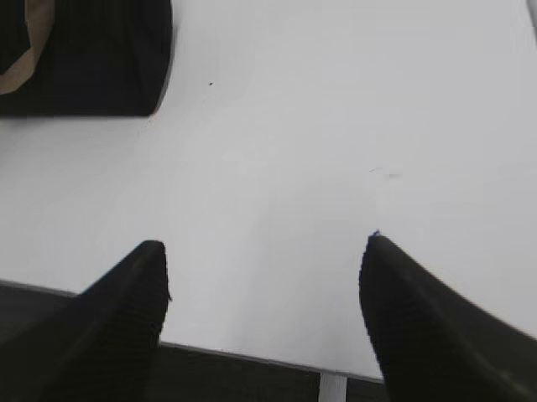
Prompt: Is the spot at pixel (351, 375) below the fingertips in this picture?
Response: yes

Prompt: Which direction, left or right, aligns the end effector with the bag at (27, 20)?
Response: left

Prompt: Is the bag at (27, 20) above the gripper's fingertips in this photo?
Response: yes

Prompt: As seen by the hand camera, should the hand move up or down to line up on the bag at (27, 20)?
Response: up

